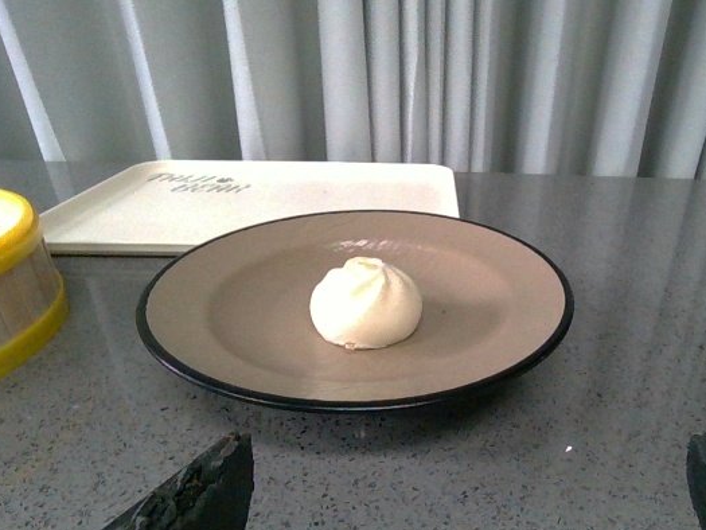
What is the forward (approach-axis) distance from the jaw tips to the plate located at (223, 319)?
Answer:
17.5 centimetres.
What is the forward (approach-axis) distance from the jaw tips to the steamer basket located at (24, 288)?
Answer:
19.9 centimetres.
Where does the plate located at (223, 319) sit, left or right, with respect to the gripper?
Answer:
Left.
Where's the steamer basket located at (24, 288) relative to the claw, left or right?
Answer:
Left.
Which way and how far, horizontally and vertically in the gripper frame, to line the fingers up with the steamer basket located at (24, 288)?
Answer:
23.3 centimetres to the left / 6.3 centimetres down.
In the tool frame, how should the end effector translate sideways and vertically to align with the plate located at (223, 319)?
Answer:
11.1 centimetres to the left / 6.9 centimetres down.
